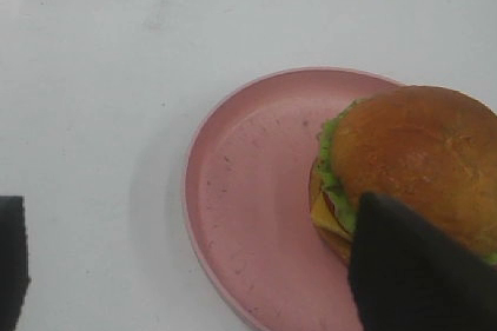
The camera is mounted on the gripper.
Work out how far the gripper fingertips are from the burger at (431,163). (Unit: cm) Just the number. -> 21
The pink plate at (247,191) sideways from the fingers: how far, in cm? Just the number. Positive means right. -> 4
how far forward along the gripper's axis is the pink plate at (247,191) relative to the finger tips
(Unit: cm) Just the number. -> 24
